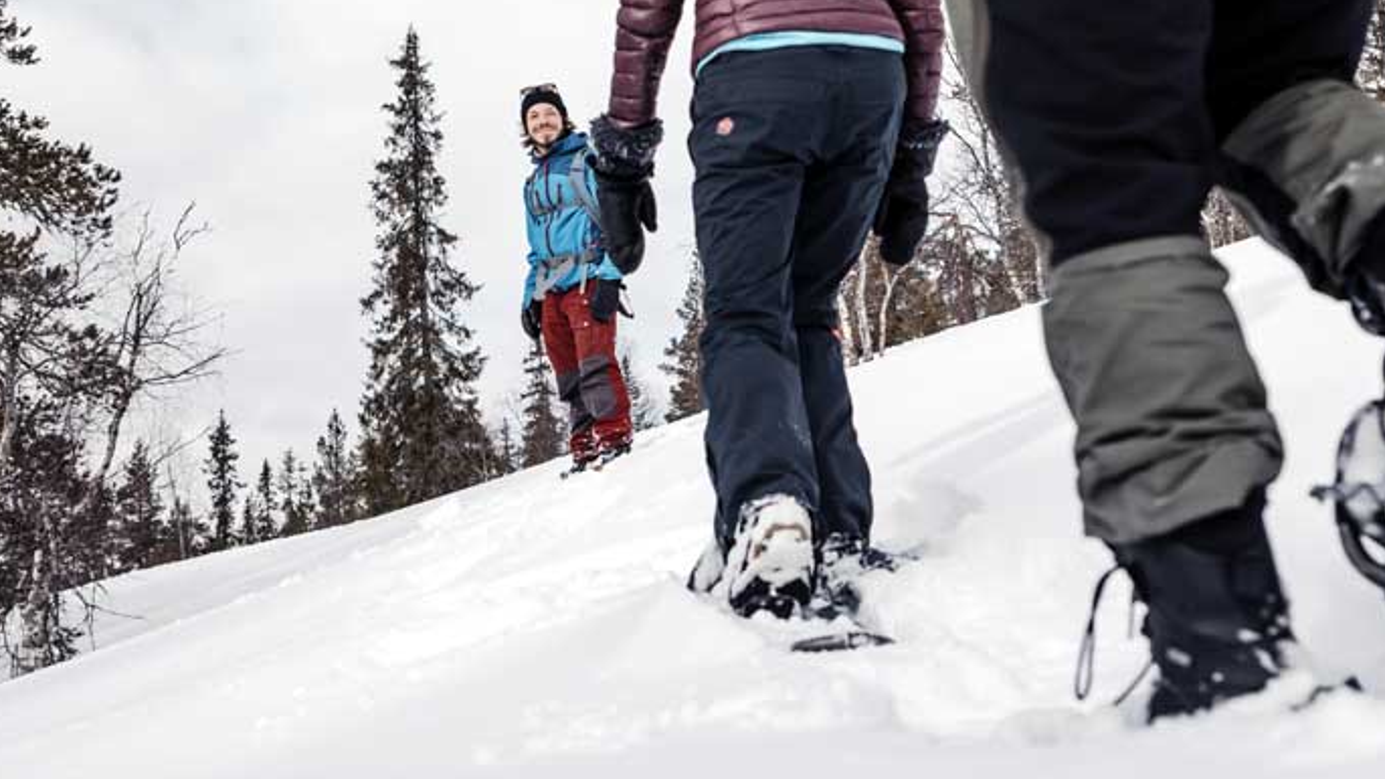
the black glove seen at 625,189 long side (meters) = 0.3
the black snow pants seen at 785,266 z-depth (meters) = 2.2
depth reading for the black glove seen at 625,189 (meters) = 2.4
